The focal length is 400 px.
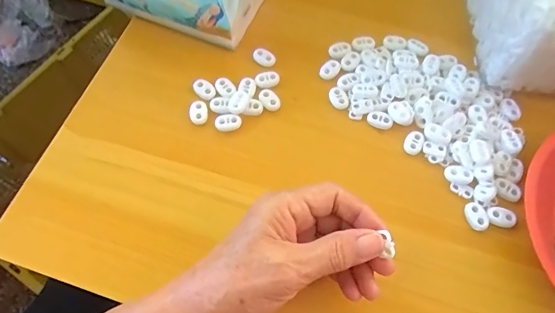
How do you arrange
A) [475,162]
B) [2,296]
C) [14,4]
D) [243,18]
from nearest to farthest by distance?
[475,162], [243,18], [2,296], [14,4]

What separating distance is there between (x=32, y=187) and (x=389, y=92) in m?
0.310

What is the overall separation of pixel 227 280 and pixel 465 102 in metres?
0.270

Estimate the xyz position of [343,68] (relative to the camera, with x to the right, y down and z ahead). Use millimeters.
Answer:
(61, -82, 375)

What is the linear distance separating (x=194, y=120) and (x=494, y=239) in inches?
10.26

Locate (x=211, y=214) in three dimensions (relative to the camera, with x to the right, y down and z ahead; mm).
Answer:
(-53, 46, 321)

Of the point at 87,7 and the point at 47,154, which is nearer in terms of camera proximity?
the point at 47,154

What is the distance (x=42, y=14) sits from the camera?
0.968 metres

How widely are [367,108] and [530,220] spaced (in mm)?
152

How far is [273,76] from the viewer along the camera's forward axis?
0.367m

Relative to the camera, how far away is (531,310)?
28.9cm

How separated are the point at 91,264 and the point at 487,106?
1.158ft

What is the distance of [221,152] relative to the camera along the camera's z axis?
34.4cm

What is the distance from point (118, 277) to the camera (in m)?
0.298

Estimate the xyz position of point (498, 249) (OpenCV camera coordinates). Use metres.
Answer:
(0.169, 0.071, 0.307)

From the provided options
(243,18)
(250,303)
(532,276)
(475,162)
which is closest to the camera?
(250,303)

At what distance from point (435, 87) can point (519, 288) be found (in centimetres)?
17.7

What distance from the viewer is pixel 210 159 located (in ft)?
1.114

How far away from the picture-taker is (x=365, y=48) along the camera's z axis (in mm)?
387

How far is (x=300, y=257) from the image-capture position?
0.235 meters

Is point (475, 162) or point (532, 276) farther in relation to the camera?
point (475, 162)

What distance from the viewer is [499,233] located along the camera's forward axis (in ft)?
1.031

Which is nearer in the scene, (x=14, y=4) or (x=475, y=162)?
(x=475, y=162)
